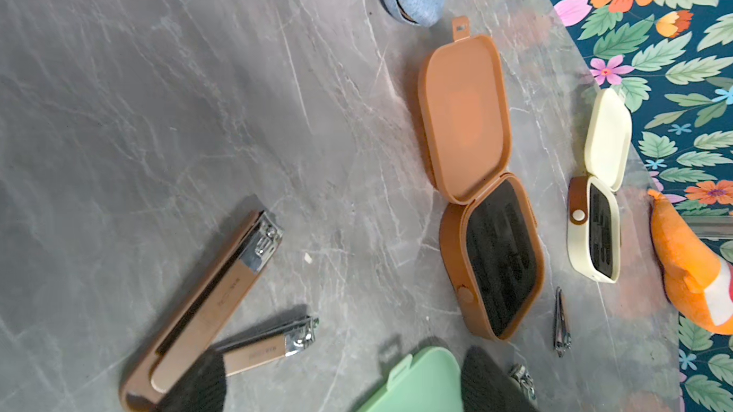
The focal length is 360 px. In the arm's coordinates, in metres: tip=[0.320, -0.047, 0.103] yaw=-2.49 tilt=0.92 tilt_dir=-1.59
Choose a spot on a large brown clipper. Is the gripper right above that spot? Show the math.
Large brown clipper: pixel (202, 306)
Going straight down, the gripper lands at: (235, 318)
Offset right in the image ~ -0.014 m
Offset up in the image ~ 0.007 m
Image right, in the arm's axes = (cos(yaw), sin(yaw)) = (cos(-2.49), sin(-2.49)) = (-0.795, -0.606)
Image up, in the arm's axes = (-sin(yaw), cos(yaw)) = (0.606, -0.795)
Move = offset right * image right + offset up * image up = -0.014 * (-0.795, -0.606) + 0.007 * (0.606, -0.795) = (0.015, 0.003) m
New position = tip + move = (0.320, -0.047) + (0.015, 0.003) = (0.335, -0.044) m
Length of the move = sqrt(0.015**2 + 0.003**2) = 0.015 m
Lined up (within 0.02 m)? 0.015 < 0.02, so yes
